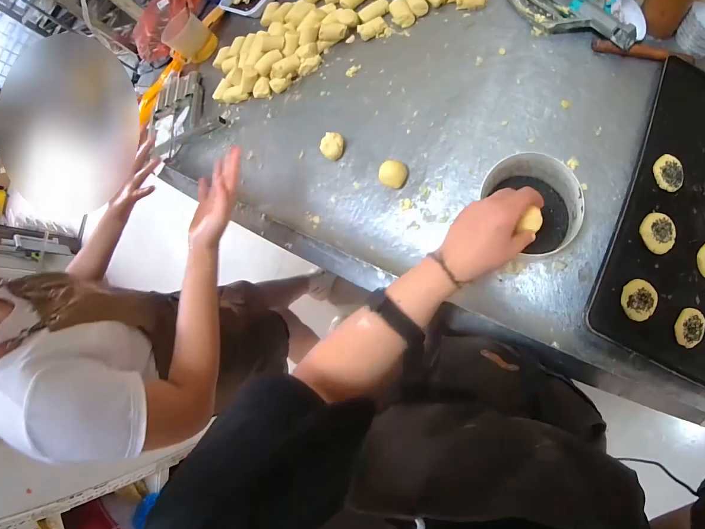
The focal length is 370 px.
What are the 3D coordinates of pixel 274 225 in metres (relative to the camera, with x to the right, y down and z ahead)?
(-0.150, -0.072, 0.688)

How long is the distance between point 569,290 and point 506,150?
0.263 meters

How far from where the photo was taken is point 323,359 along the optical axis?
36.8 cm

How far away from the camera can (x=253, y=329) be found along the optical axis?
83.4cm

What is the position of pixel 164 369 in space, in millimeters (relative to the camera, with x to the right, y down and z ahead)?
(-315, 166, 526)

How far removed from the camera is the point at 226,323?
0.790 metres

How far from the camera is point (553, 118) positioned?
542 millimetres

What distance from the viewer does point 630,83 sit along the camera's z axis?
493mm

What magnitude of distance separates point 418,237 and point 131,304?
0.475 metres

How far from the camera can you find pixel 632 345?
452 millimetres

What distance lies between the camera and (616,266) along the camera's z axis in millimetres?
473

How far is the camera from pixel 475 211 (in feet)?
1.232

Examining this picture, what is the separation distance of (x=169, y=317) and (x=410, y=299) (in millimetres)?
481

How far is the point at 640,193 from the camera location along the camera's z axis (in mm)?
465

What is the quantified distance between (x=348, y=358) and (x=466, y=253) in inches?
6.31

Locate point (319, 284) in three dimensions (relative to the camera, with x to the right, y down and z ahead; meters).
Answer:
(-0.126, 0.076, 1.392)
